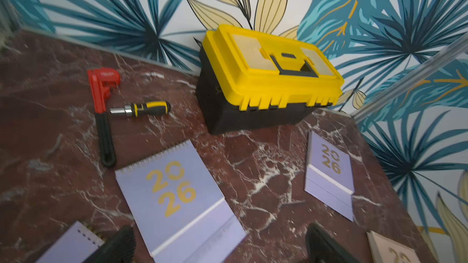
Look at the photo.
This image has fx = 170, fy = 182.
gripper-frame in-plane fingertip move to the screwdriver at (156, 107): left: 13.5 cm; down: 3.8 cm
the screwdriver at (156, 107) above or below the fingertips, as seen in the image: above
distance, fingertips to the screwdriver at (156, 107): 32.8 cm
